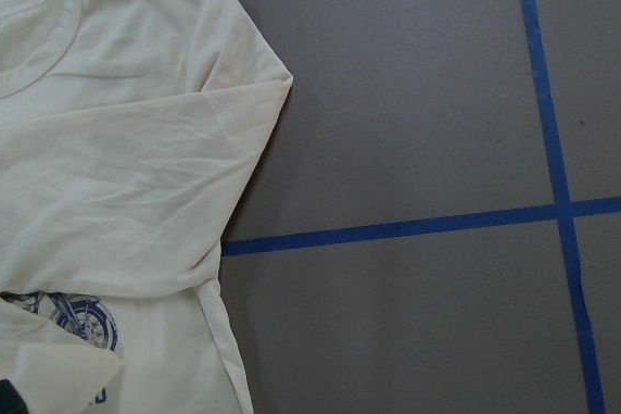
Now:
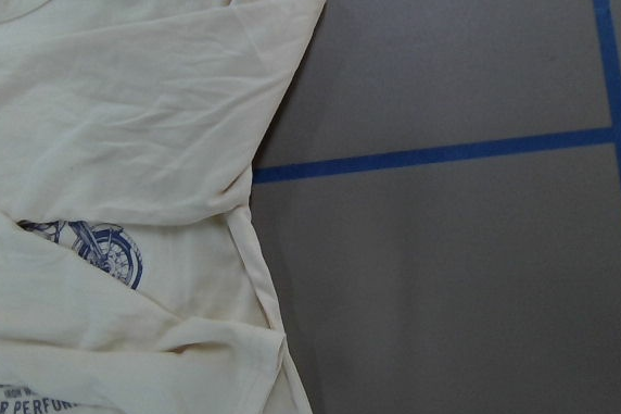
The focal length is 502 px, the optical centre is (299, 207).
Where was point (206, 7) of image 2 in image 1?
[180, 90]
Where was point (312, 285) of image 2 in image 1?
[278, 354]
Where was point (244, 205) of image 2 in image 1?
[213, 279]
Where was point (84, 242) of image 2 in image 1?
[62, 313]
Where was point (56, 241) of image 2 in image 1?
[35, 312]
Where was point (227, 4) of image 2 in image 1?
[199, 90]
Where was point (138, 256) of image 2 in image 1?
[113, 326]
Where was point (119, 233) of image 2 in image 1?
[96, 303]
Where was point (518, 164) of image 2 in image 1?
[470, 239]
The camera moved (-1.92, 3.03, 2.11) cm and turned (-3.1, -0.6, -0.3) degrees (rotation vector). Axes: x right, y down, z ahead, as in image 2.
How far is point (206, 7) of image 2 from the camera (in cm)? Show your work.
In image 1: (180, 90)
Lens distortion: small
Corrected for the turn = (180, 90) rotated by (3.1, 0.6, 0.3) degrees = (185, 61)
Disparity in y = 61 − 7 = 54 px
Pixels from centre = 61 − 207 = -146 px
Depth = (focal length × move down − pixels from centre × move ahead) / disparity = (502 × 3.03 − (-146) × 2.11) / 54 = (1521.06 − (-308.06)) / 54 = 1829.12 / 54 = 33.9 cm
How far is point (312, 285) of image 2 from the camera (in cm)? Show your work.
In image 1: (278, 354)
Lens distortion: small
Corrected for the turn = (278, 354) rotated by (3.1, 0.6, 0.3) degrees = (283, 325)
Disparity in y = 325 − 285 = 40 px
Pixels from centre = 325 − 207 = 118 px
Depth = (focal length × move down − pixels from centre × move ahead) / disparity = (502 × 3.03 − 118 × 2.11) / 40 = (1521.06 − 248.98) / 40 = 1272.08 / 40 = 31.8 cm
